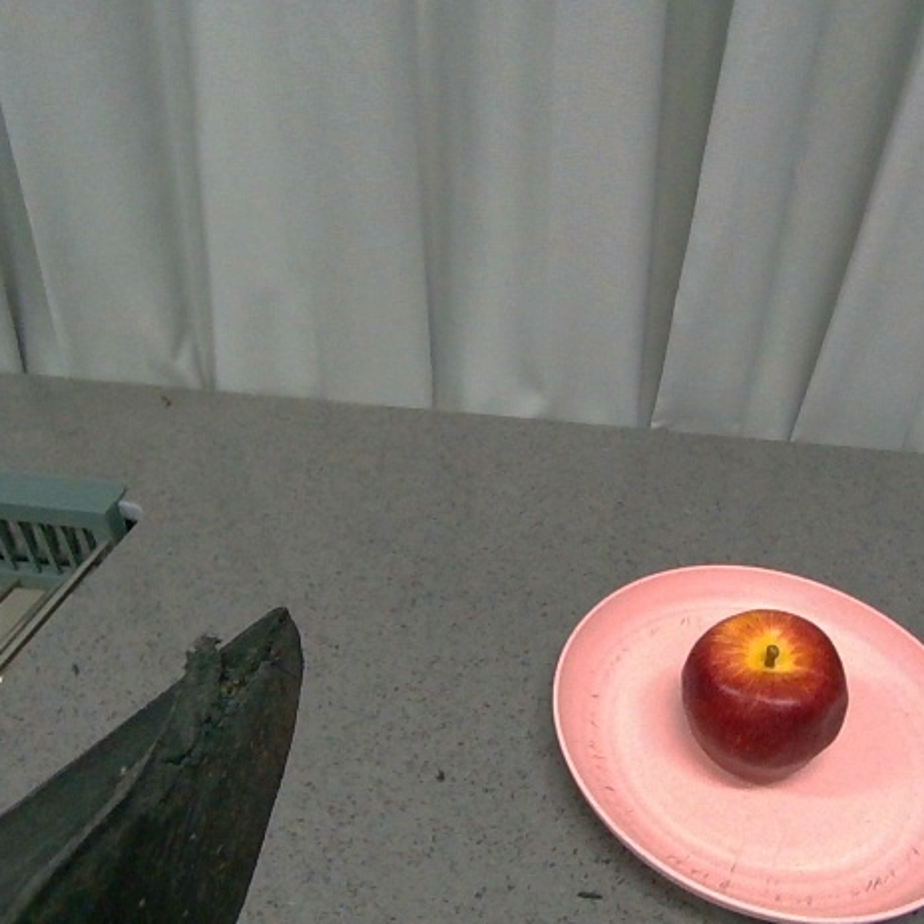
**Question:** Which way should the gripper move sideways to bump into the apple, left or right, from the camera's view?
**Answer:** right

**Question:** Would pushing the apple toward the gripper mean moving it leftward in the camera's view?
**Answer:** yes

